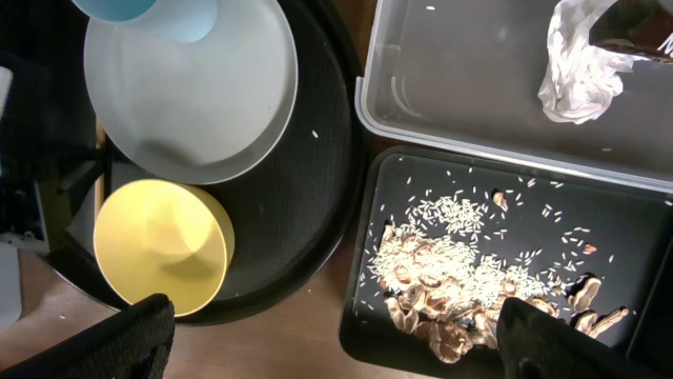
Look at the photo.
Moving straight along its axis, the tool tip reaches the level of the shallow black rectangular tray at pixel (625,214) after 0.18 metres.
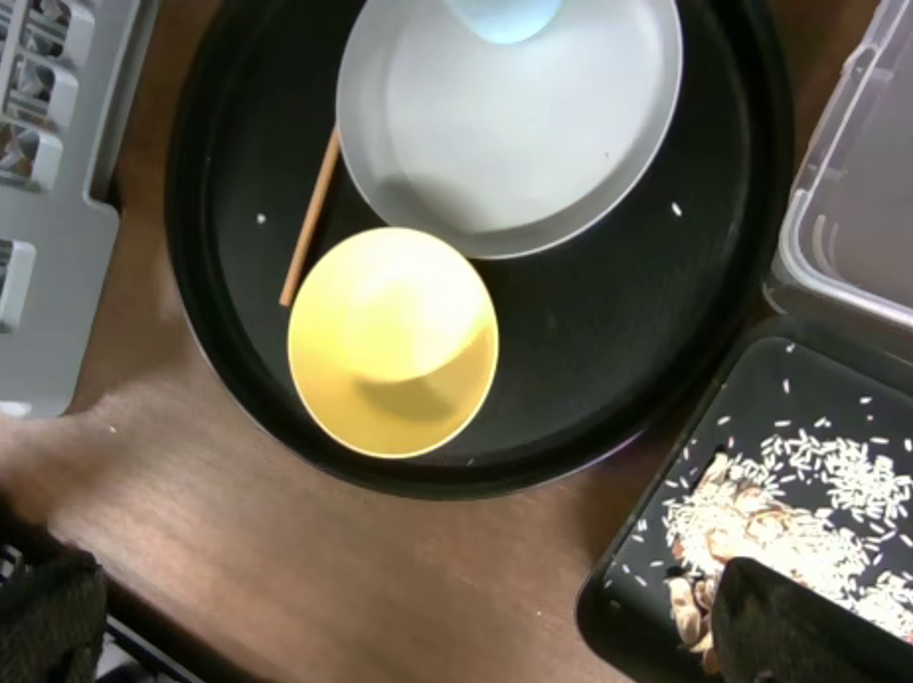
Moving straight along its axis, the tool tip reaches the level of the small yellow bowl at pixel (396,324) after 0.28 metres.
